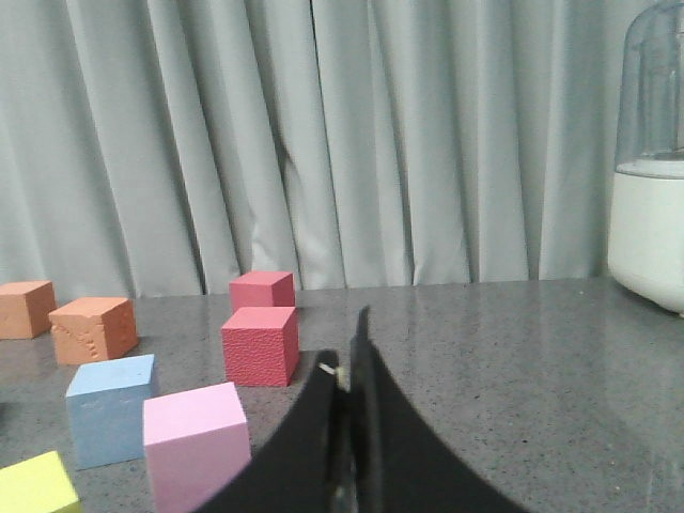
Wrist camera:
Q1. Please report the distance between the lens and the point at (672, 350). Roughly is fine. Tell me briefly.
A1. Looks like 54 centimetres.

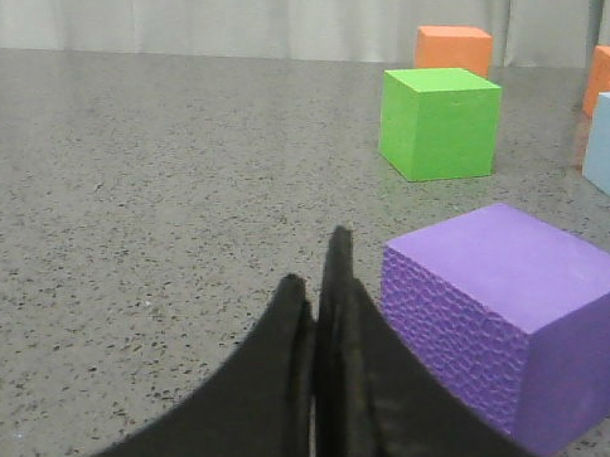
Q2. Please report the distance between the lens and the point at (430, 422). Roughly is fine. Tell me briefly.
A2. Looks like 7 centimetres.

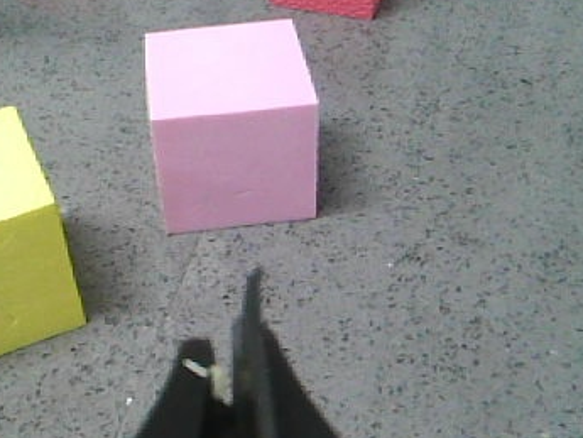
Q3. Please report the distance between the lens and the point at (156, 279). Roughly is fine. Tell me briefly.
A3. Looks like 32 centimetres.

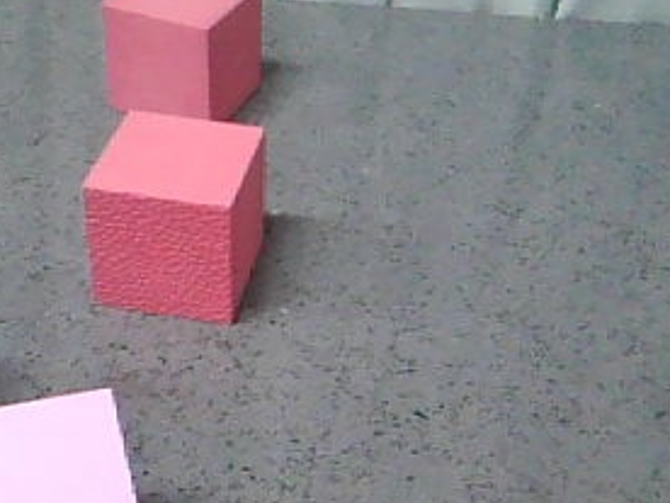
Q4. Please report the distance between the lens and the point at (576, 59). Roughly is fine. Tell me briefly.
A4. Looks like 70 centimetres.

